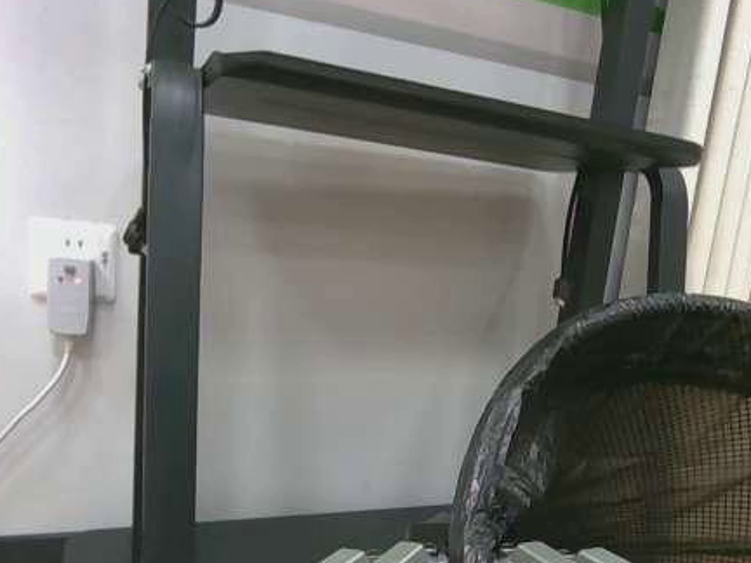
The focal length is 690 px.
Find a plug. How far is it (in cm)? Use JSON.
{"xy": [72, 282], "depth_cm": 72.8}
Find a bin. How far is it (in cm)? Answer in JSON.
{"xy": [699, 473], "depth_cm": 27.6}
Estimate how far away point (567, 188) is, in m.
0.959
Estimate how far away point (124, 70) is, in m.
0.725
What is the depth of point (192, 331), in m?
0.545
